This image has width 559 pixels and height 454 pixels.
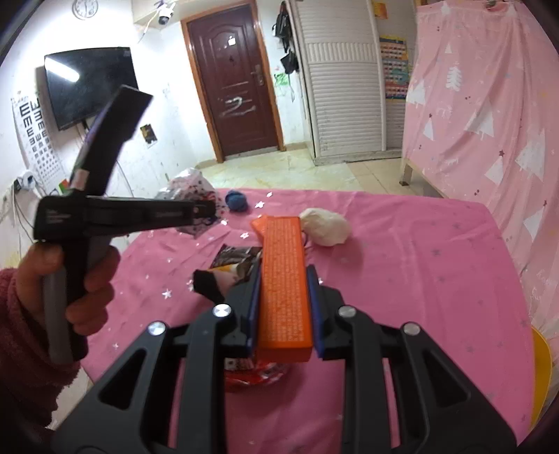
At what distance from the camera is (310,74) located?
1.58 metres

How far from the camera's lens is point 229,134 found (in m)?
2.54

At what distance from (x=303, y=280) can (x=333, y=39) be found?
6.876ft

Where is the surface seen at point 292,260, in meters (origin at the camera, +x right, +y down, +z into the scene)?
(0.005, 0.022, 0.114)

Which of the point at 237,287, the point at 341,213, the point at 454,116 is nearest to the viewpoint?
the point at 237,287

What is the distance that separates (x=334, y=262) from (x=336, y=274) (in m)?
0.02

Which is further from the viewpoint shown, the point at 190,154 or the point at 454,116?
the point at 190,154

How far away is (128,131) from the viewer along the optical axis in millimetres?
108

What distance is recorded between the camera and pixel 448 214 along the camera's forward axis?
240mm

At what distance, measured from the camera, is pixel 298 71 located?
160.8 cm

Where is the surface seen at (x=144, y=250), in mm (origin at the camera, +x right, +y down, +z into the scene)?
(-223, 49, 290)

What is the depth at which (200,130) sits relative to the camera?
8.027 ft

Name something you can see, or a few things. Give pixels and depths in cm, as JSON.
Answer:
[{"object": "brown wrapper", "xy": [234, 257], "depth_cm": 23.4}, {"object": "long orange box", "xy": [285, 279], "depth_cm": 10.4}, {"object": "blue yarn ball", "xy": [237, 201], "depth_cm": 31.7}, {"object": "red cartoon wrapper", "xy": [255, 375], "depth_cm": 12.7}]

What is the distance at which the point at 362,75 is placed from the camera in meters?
1.56

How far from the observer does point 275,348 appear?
0.08m

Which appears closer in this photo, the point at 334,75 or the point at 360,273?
the point at 360,273

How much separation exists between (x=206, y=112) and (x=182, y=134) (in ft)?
1.33

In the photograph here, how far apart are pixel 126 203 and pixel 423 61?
1711mm
